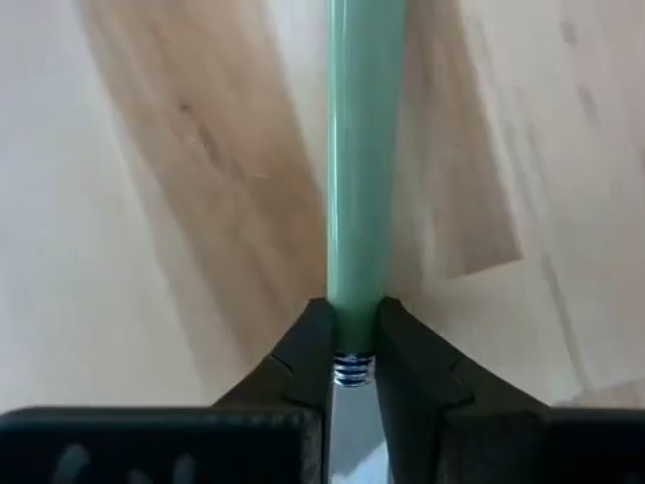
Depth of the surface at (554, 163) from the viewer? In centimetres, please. 9.8 cm
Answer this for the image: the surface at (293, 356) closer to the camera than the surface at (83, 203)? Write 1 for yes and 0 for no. 1
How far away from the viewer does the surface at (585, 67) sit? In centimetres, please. 9.5 cm
